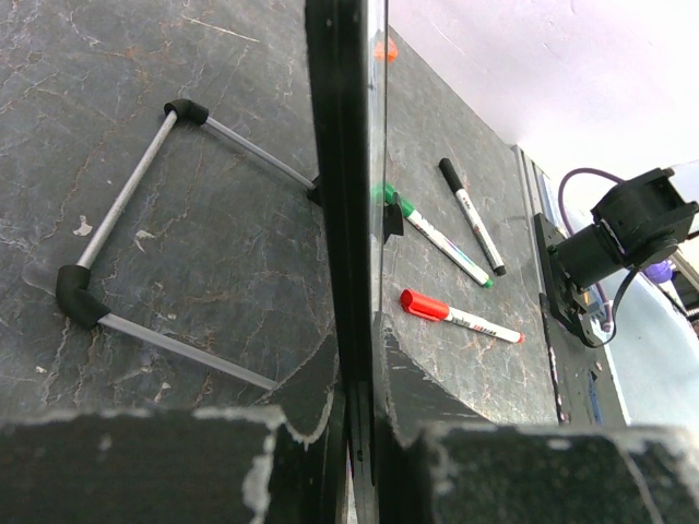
Depth reading at pixel x=160, y=394?
roughly 0.185 meters
I want to know how far pixel x=344, y=316 is from the camera.
roughly 0.073 meters
I need to know which of pixel x=2, y=82 and pixel x=481, y=378 is farther from the camera.
pixel x=481, y=378
